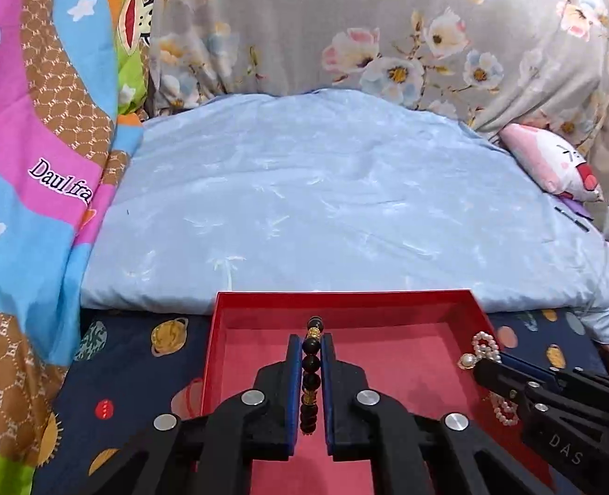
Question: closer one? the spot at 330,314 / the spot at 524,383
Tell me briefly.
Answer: Going with the spot at 524,383.

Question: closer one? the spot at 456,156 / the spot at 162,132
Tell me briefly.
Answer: Going with the spot at 162,132.

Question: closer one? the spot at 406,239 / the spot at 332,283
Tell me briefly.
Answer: Going with the spot at 332,283.

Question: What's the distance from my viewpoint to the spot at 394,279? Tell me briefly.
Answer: The spot at 394,279 sits about 27.9 centimeters away.

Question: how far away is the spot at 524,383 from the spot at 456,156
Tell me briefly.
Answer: They're about 73.0 centimeters apart.

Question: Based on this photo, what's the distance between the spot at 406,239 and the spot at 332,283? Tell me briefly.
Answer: Estimated: 12.3 centimeters.

